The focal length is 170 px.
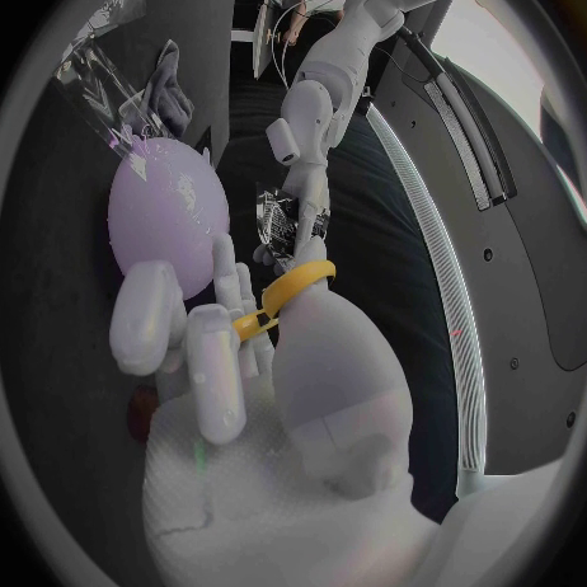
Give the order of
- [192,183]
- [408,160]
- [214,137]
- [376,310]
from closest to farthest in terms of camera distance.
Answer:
[192,183] < [214,137] < [376,310] < [408,160]

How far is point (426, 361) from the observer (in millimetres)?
904

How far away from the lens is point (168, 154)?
0.401ft

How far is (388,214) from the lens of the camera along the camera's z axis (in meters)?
1.260

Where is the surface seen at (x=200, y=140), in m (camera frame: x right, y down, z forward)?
(-0.263, -0.346, 0.364)

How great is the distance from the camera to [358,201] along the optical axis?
1.203m

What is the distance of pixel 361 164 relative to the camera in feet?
4.680

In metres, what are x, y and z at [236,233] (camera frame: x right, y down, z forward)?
(-0.301, -0.258, 0.858)

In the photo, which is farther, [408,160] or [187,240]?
[408,160]

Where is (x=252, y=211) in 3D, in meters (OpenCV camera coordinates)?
(-0.238, -0.380, 0.926)

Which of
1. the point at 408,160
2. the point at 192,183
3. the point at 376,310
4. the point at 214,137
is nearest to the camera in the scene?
the point at 192,183

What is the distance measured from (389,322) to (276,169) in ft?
3.650

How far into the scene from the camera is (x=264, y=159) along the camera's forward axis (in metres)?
1.110

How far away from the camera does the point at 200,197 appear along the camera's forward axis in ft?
0.506

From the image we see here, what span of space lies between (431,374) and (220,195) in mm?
1344

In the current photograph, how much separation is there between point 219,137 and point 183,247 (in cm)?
59.1

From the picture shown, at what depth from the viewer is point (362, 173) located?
1.369 meters

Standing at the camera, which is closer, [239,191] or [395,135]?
[239,191]

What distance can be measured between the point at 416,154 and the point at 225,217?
2.091 metres

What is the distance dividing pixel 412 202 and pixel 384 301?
1130mm

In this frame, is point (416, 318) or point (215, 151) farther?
point (416, 318)

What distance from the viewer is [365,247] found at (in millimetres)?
1064

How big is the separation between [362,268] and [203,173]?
3.261ft
